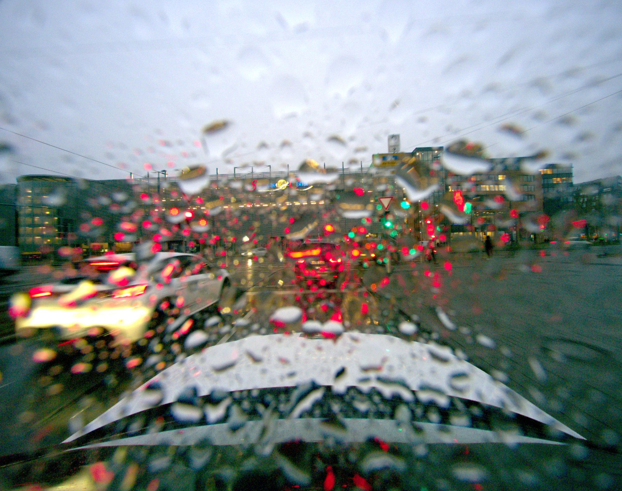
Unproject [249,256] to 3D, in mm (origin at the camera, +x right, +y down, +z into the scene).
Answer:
(-9194, 1727, 32656)

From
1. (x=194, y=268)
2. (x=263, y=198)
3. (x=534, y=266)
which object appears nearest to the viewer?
(x=194, y=268)

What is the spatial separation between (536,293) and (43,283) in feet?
31.4

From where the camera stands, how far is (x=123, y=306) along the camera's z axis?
10.7 ft

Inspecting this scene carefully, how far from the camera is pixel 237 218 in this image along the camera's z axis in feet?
223

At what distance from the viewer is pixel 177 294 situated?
4.00 m

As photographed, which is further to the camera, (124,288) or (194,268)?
(194,268)

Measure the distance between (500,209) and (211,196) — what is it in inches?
3425

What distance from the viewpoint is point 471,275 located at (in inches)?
365

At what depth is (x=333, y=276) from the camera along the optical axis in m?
7.86

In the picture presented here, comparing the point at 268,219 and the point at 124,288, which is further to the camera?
the point at 268,219

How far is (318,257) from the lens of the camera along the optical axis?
26.7 ft

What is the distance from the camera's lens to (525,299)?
5.31 metres

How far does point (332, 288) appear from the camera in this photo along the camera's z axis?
805 centimetres

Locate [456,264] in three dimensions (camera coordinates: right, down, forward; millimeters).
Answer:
(8790, 1226, 14513)

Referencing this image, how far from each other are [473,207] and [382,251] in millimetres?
70021

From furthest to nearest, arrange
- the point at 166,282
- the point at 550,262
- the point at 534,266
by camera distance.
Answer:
the point at 550,262, the point at 534,266, the point at 166,282

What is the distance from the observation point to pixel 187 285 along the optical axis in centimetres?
430

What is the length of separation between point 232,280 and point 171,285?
6.44 ft

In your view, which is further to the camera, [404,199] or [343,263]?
[404,199]

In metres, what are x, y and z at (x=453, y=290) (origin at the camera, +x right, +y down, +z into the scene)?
(3.95, 1.31, 6.67)

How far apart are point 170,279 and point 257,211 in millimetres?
66519

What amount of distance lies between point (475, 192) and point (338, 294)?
81587mm
